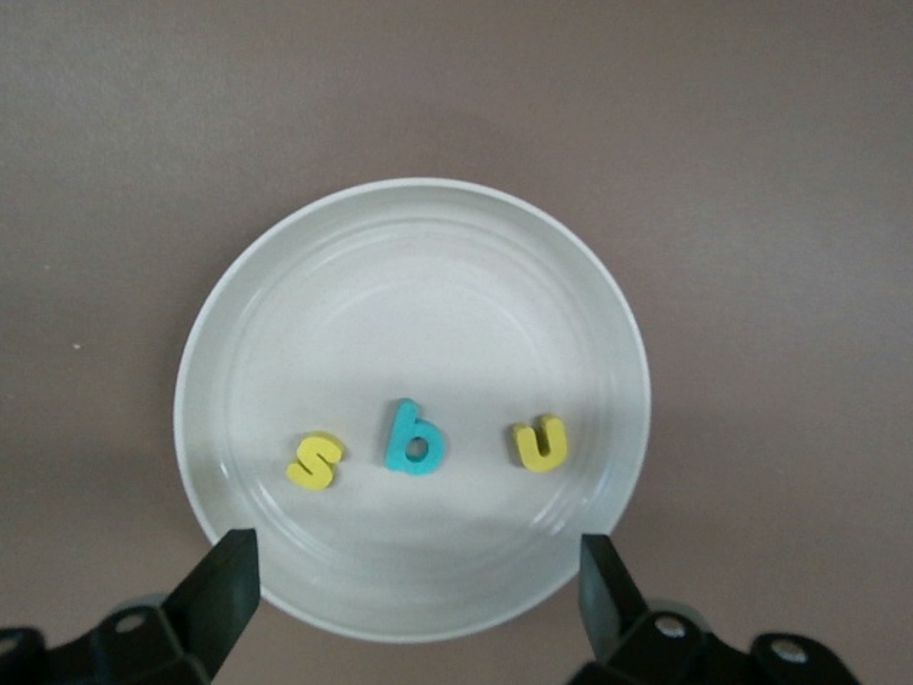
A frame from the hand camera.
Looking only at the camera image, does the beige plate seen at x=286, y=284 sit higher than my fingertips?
Yes.

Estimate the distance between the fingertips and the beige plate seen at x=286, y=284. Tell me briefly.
122mm from the fingertips.

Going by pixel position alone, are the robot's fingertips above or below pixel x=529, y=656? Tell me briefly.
In the photo, the robot's fingertips are above pixel x=529, y=656.

